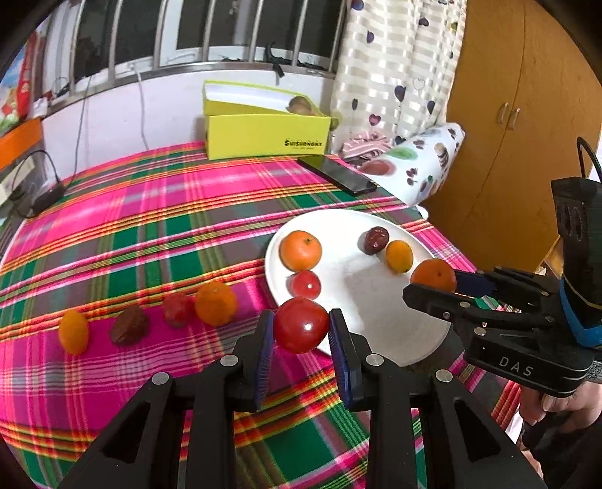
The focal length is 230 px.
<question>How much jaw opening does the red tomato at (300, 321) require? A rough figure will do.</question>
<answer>3 cm.</answer>
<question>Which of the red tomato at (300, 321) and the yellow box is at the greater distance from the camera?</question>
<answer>The yellow box.</answer>
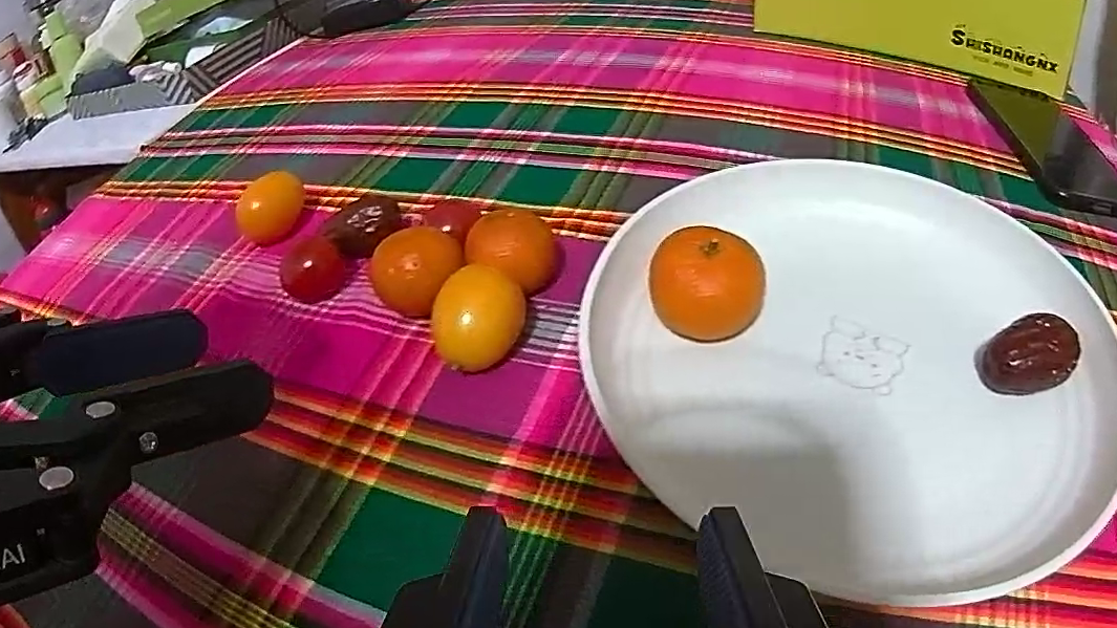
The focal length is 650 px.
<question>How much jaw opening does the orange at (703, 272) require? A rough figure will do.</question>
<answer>4 cm.</answer>
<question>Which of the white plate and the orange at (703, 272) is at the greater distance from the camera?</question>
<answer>The orange.</answer>
